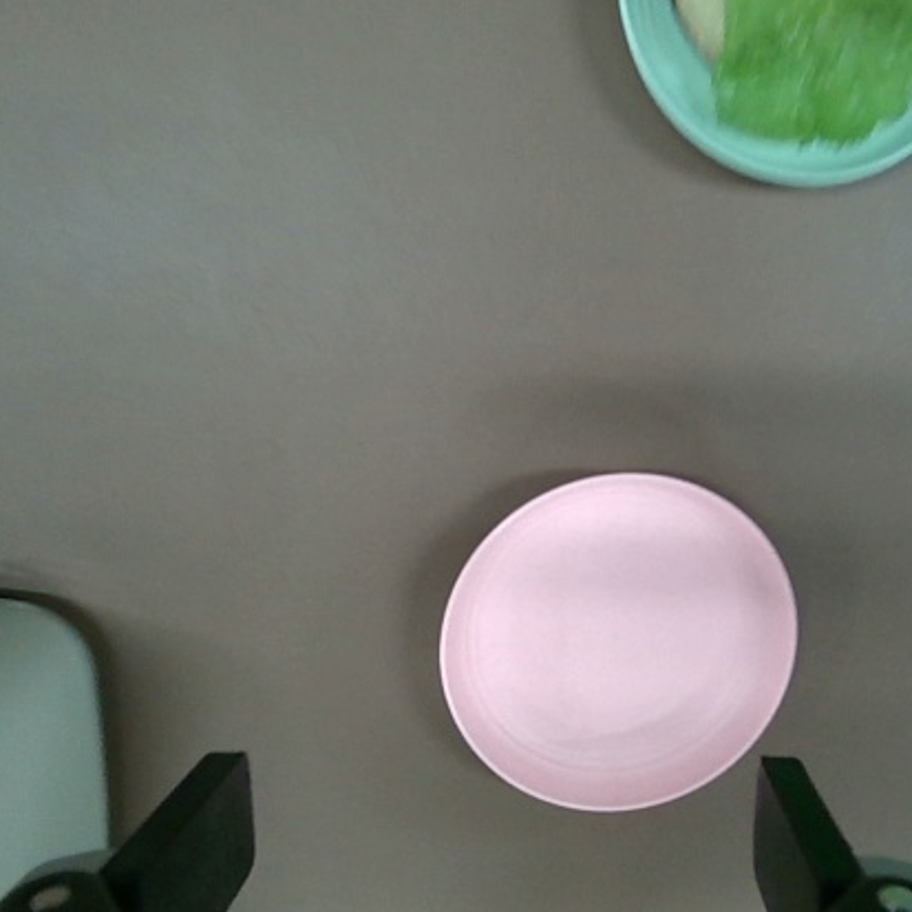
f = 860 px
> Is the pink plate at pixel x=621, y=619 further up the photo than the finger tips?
Yes
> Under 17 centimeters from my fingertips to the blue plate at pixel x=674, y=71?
No
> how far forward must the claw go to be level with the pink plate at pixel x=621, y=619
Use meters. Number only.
0.326
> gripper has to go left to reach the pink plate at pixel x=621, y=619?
No
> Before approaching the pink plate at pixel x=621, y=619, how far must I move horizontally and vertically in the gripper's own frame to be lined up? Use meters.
0.047 to the right / 0.044 down
